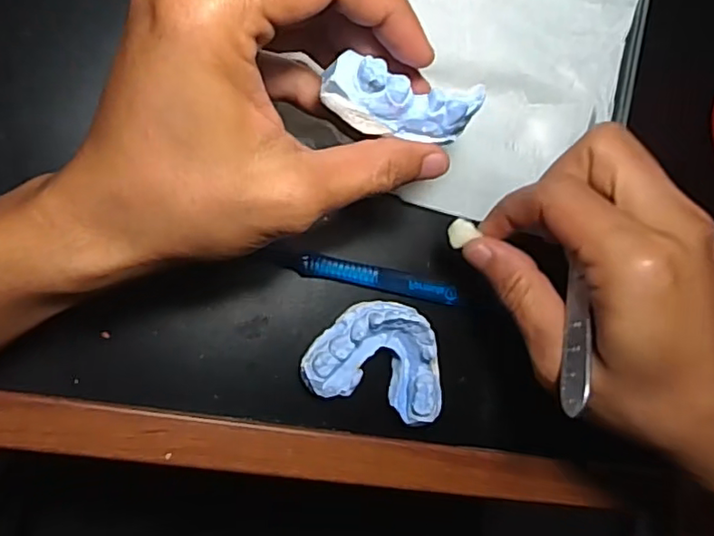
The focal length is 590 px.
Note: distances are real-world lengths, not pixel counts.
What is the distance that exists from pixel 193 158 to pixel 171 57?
0.03 m

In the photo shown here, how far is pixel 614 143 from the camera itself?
228 millimetres

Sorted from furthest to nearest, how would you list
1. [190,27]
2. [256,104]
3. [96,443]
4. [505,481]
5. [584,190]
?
[505,481]
[96,443]
[584,190]
[256,104]
[190,27]

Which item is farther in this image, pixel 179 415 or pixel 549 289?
pixel 179 415

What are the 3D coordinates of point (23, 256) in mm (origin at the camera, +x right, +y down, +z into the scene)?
(-104, -4, 186)

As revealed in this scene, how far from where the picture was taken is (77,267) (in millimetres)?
190

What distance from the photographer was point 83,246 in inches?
7.43

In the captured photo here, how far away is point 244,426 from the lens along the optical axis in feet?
0.91

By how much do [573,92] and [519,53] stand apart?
40mm

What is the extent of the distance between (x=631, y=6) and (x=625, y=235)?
0.16 meters

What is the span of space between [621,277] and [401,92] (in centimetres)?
9.9

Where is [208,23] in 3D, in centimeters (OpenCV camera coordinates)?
(-4.1, -6.7, 16.6)

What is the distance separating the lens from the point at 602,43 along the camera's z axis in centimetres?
31.2

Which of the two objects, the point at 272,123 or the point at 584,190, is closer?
the point at 272,123

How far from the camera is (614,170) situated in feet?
0.75

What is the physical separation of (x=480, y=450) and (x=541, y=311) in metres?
0.10

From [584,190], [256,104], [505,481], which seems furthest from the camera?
[505,481]

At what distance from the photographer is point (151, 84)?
6.80 inches

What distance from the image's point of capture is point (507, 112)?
11.77 inches

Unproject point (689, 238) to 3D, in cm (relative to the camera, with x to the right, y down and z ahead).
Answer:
(11.8, -1.1, 21.1)

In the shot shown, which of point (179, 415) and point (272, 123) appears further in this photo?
point (179, 415)

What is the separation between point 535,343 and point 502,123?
119 millimetres

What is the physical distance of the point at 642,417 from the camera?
0.22 meters
